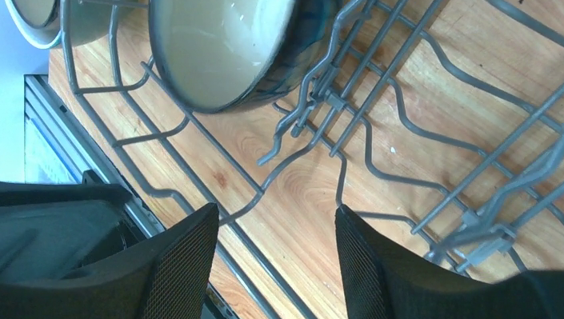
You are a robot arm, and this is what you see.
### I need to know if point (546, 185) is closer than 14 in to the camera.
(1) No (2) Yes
2

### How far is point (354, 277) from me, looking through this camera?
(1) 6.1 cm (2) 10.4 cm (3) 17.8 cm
2

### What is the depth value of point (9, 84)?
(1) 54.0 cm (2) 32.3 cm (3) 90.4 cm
1

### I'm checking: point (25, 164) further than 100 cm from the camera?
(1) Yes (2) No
2

